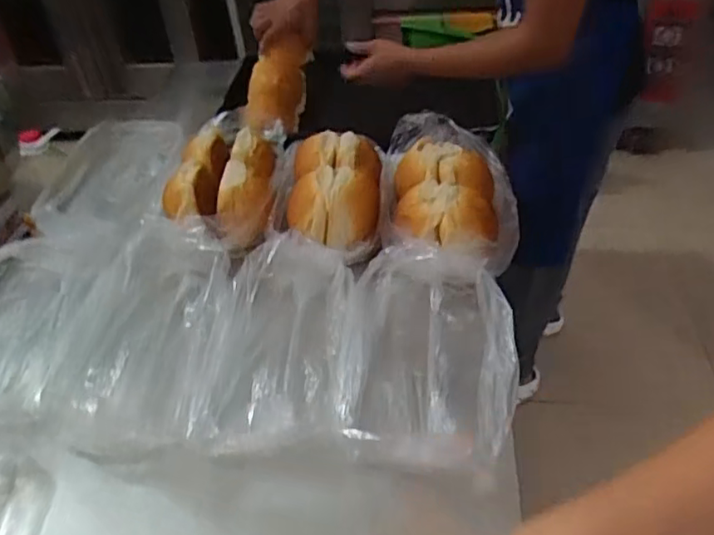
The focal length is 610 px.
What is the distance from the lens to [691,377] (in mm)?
1738

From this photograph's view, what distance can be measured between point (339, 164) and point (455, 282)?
0.290 metres

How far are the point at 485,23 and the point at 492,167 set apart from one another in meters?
1.210

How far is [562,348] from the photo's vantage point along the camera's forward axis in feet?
6.049

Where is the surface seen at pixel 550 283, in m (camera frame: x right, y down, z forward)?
(0.404, 0.034, 1.270)

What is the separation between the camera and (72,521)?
673mm

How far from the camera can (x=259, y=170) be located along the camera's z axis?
103.8 centimetres

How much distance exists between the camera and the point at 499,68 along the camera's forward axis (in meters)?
1.147

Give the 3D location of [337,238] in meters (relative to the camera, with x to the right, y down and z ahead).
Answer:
(-0.029, -0.045, 0.932)

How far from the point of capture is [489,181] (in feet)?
3.164

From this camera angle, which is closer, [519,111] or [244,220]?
[244,220]

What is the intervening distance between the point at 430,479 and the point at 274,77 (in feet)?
3.118

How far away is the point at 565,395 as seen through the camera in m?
1.755

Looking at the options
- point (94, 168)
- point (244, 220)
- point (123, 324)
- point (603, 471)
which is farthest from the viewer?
point (603, 471)

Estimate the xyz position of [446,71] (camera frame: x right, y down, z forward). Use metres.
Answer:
(0.172, -0.376, 1.169)

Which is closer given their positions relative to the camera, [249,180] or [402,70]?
[249,180]

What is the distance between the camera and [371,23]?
2.440m

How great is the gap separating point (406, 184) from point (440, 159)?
0.232ft

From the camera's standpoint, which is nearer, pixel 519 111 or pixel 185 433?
pixel 185 433

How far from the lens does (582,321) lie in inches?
74.28

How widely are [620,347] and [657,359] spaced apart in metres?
0.103

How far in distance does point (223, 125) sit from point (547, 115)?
0.717 metres

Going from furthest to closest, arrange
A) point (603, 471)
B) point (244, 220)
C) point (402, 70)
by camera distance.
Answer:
point (603, 471) > point (402, 70) > point (244, 220)
